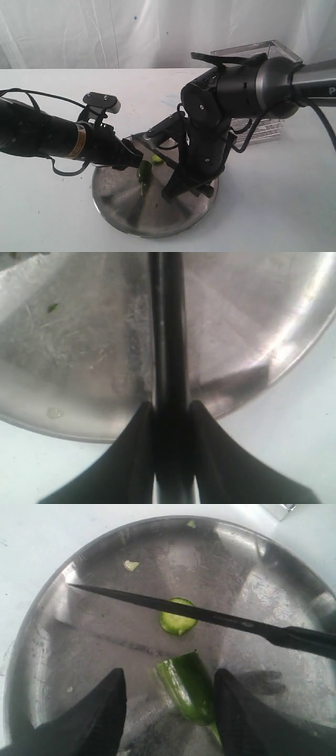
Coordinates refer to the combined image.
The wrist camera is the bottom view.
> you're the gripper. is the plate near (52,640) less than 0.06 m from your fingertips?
No.
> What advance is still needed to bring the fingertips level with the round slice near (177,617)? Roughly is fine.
About 0.07 m.
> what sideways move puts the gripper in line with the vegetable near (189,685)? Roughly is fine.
0.01 m right.
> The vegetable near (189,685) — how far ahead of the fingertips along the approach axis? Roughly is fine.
About 0.03 m.
